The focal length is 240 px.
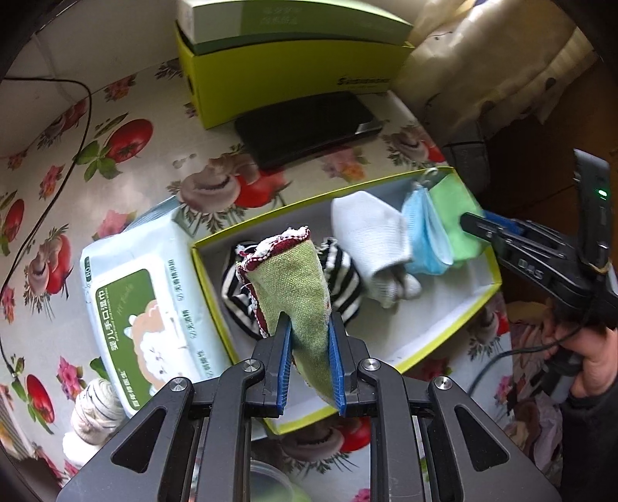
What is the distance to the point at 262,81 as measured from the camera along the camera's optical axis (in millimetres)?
186

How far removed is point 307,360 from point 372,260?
78 mm

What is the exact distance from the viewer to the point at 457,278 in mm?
231

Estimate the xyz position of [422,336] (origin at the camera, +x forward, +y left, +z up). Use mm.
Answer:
(208, -114, -76)

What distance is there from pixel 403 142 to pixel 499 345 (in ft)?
1.012

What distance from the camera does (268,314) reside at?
11.3 centimetres

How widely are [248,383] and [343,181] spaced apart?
0.208 m

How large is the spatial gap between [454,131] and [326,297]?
41.9 cm

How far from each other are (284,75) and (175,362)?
0.264 meters

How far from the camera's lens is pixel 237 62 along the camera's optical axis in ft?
0.486

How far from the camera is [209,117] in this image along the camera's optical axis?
20.0 cm

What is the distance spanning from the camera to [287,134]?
0.220 metres

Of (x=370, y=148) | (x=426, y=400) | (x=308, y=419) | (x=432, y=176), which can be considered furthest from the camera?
(x=370, y=148)

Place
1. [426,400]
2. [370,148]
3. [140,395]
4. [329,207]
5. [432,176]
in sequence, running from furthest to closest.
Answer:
[370,148], [432,176], [329,207], [140,395], [426,400]

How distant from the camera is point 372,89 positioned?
26.7 centimetres

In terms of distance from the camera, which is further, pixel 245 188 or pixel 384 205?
pixel 245 188

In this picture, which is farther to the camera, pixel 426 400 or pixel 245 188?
pixel 245 188

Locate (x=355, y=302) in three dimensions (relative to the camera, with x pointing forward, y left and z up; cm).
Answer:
(16.7, -3.4, -3.1)

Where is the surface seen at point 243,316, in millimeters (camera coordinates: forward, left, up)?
(164, 46, -41)

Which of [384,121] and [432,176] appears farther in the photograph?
[384,121]

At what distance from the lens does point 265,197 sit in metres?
0.210

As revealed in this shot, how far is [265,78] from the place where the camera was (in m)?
0.183

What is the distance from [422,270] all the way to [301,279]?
14.6 centimetres
